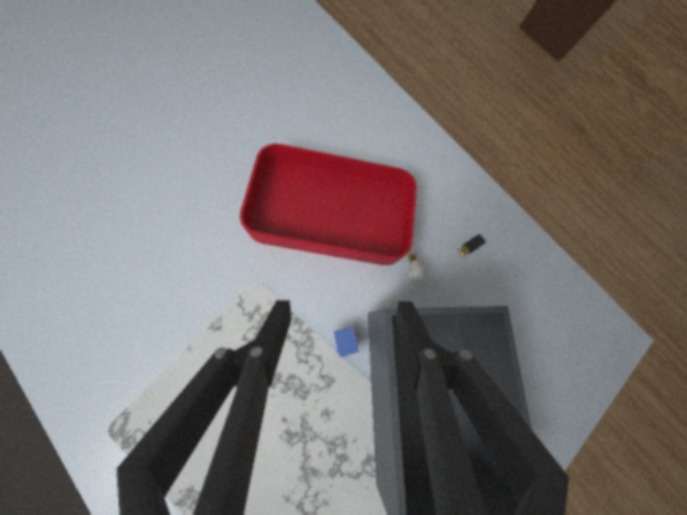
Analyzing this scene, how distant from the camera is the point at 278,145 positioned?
32.9cm

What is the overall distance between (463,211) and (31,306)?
555 millimetres

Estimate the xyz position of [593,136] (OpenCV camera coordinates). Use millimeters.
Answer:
(1408, -683, 1396)

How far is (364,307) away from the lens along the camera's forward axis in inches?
12.57

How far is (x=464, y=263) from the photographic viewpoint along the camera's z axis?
35.0 cm

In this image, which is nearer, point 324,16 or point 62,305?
point 62,305

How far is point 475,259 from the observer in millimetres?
354

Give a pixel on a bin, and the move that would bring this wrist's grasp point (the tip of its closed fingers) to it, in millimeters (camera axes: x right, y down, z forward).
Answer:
[452, 335], offset (140, 69, 172)

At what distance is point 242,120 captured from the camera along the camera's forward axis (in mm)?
373

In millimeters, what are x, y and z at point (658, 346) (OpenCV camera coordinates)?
(1468, 416, 1157)

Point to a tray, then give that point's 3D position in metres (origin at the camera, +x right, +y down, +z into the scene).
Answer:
(329, 205), at (-0.020, -0.072, 0.348)

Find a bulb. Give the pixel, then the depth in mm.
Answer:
[416, 268], 317 mm

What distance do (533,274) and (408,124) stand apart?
0.298 m

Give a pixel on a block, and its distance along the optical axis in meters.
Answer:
(345, 342), 0.283 meters

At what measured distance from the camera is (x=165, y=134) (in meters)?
0.353

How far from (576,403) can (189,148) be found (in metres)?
0.618

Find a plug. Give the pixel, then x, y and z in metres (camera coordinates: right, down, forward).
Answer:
[471,244], at (0.180, -0.018, 0.348)

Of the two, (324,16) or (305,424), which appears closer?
(305,424)

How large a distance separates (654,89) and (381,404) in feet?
6.183

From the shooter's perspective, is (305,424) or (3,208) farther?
(3,208)

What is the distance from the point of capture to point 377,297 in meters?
0.325

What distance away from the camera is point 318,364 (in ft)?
0.967
